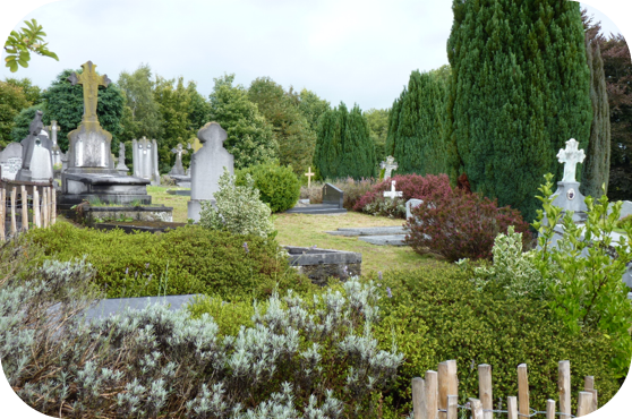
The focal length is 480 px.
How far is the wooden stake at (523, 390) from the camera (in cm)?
256.4
